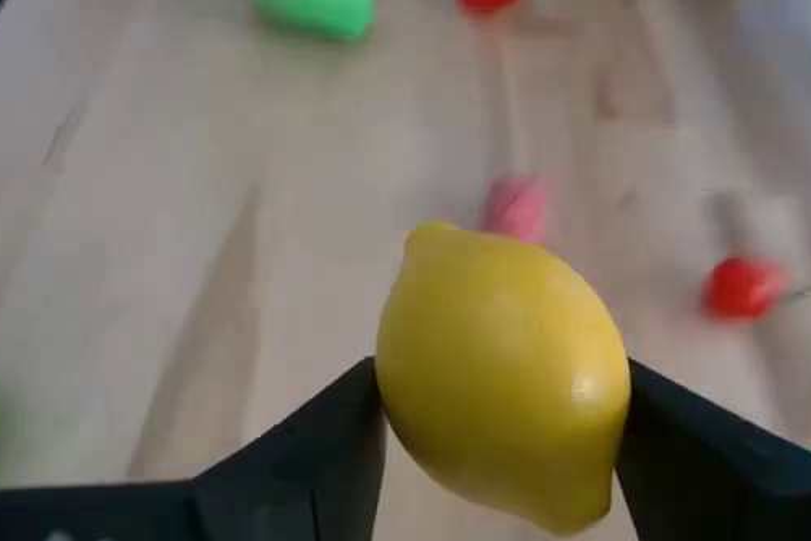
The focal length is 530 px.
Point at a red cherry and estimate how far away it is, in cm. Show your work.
Pixel: (745, 285)
Endpoints: (708, 288), (784, 288)
Size in pixels = 784 - 708 = 76 px
Physical size ≈ 2.8 cm
Depth = focal length * physical size / size in pixels = 530 * 2.8 / 76 = 19.5 cm
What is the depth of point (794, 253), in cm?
22.9
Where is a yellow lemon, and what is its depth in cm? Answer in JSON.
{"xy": [504, 363], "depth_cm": 7.6}
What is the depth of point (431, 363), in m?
0.08
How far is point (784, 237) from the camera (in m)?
0.23
